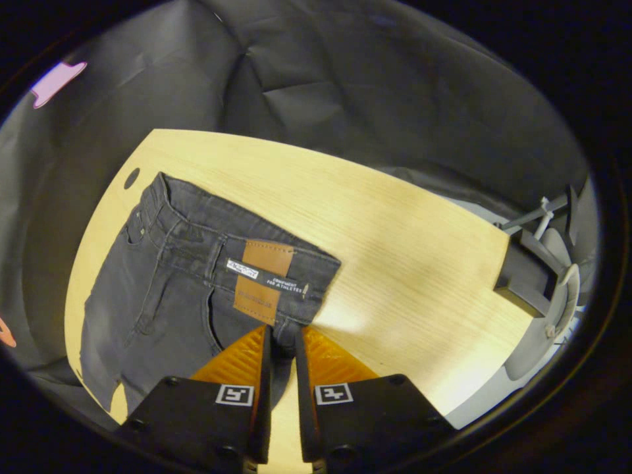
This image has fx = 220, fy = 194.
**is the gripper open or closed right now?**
it looks nearly closed, with just a narrow gap between the fingers.

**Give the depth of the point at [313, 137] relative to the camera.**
I'd estimate 0.856 metres.

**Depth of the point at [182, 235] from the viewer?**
0.186 metres or so.

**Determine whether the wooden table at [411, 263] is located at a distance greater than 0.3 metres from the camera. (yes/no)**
no

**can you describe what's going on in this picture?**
a pair of dark jeans with a brown patch at the waist is lying on a light wooden surface, with black sheeting around it. the gripper's orange and black fingers reach in from the bottom, and there's some grey and black equipment on the right.

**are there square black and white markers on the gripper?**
yes, one on each finger

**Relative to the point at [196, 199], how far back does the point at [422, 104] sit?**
Around 0.374 metres, I think.

